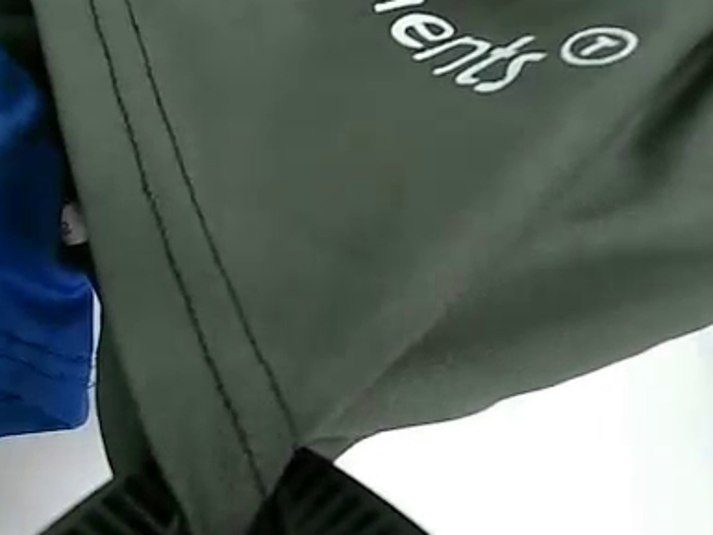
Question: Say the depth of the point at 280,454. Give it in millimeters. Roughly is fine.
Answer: 121

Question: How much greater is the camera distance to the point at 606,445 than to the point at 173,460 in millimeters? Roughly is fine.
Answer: 135

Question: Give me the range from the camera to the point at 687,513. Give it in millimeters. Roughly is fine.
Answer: 255

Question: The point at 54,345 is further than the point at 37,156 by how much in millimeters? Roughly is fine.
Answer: 33

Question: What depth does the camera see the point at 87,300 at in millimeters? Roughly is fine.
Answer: 234

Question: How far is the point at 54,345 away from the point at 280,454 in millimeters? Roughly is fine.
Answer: 130

